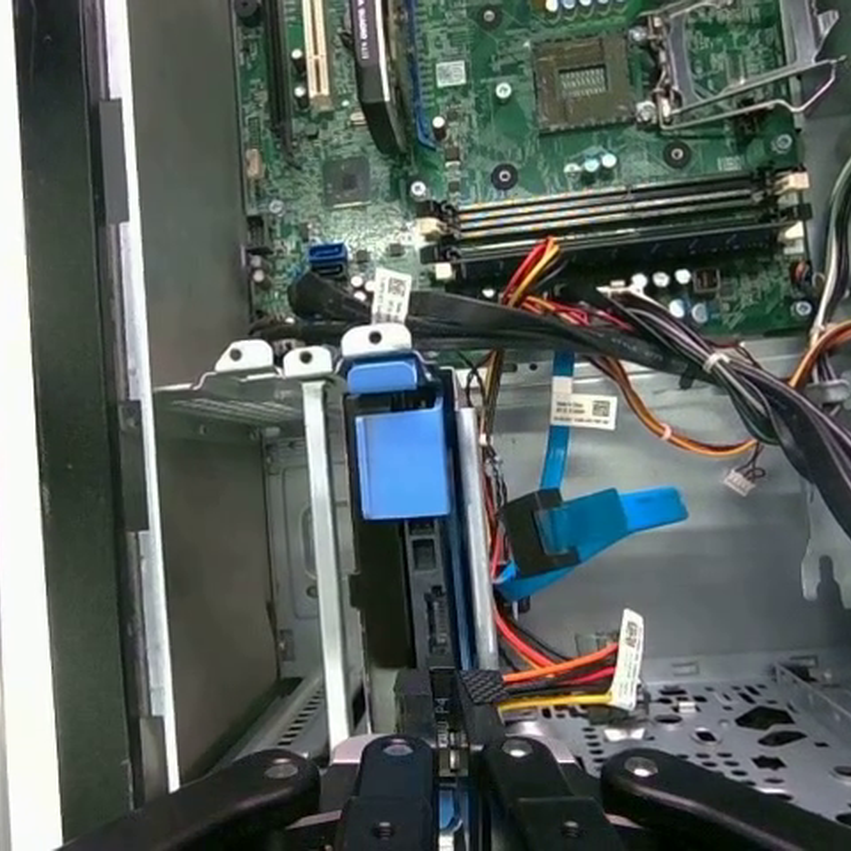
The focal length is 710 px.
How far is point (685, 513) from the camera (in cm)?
19.6
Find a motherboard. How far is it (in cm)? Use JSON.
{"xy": [582, 107], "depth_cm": 30.9}
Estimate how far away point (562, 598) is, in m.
0.32
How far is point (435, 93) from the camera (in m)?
0.32
